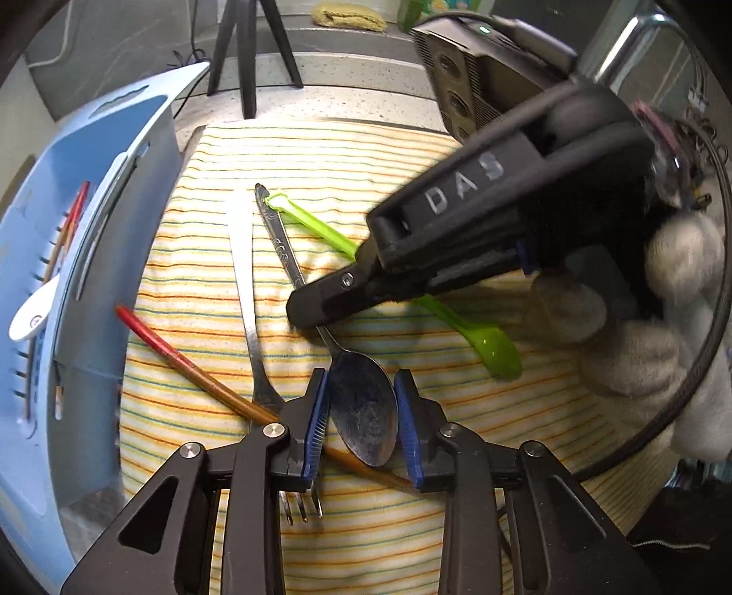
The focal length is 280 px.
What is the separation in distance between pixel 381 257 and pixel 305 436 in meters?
0.058

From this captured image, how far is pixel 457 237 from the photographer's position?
68 millimetres

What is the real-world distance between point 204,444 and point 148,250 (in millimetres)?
118

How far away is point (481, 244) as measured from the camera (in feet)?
0.244

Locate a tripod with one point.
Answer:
(247, 51)

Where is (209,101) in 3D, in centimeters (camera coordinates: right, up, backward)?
(-19.4, 25.8, -24.9)

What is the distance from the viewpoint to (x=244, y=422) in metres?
0.108

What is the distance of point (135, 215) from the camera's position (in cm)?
12.0

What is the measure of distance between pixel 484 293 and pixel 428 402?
0.089 meters

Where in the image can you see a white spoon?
(32, 311)

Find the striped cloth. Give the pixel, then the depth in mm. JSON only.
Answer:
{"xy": [366, 165], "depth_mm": 180}

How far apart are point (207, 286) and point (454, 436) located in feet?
0.426

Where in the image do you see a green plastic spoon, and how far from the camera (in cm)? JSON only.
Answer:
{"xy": [485, 339], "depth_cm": 14.1}

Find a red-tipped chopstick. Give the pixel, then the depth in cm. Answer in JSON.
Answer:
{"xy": [183, 362], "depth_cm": 10.9}

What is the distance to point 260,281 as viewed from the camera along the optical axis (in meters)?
0.136

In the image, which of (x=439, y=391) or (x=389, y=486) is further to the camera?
(x=439, y=391)

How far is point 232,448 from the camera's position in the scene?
71mm

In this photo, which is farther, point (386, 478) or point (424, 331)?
point (424, 331)

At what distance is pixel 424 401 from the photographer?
93mm

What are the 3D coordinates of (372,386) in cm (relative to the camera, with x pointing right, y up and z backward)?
(0.4, -3.4, -11.3)

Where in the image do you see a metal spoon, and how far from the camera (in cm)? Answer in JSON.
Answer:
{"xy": [362, 412], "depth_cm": 11.2}

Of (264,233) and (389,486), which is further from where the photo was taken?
(264,233)

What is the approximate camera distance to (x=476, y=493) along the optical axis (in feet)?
0.164
